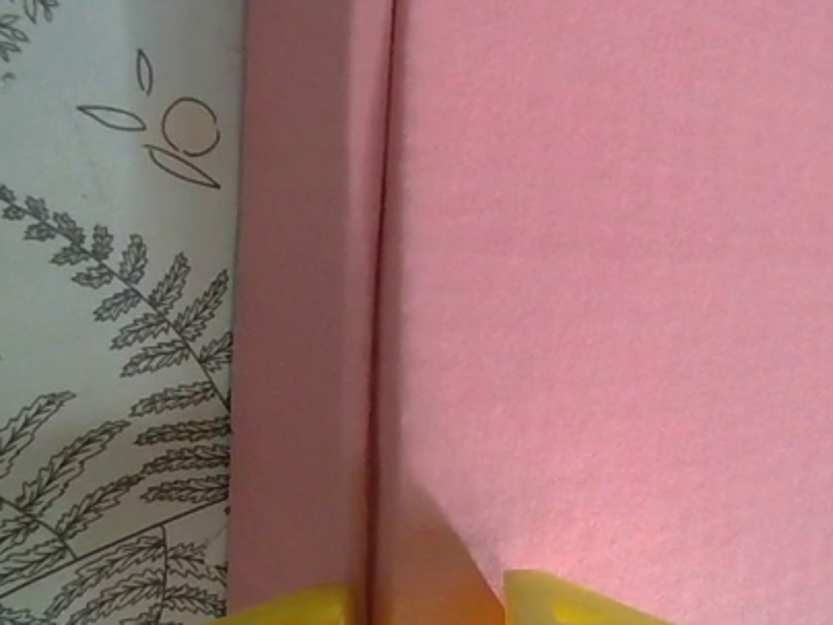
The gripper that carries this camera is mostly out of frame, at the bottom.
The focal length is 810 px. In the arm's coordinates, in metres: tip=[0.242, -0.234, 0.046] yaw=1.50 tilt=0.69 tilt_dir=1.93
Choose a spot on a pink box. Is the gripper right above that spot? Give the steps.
Pink box: at (654, 227)
Going straight down, the gripper lands at: (426, 617)
Offset right in the picture ≈ 0.038 m
Offset up in the picture ≈ 0.043 m
Picture right, in the arm's axes = (cos(yaw), sin(yaw)) = (cos(1.50), sin(1.50)) = (0.071, 0.997)
Picture up, in the arm's axes = (-sin(yaw), cos(yaw)) = (-0.997, 0.071)
Move = offset right × picture right + offset up × picture up = 0.038 × (0.071, 0.997) + 0.043 × (-0.997, 0.071) = (-0.040, 0.041) m
Goal = tip + move = (0.242, -0.234) + (-0.040, 0.041) = (0.202, -0.193) m
Distance to move = √((-0.040)² + 0.041²) = 0.057 m
Lined up (within 0.02 m)? 0.057 ≥ 0.02, so no
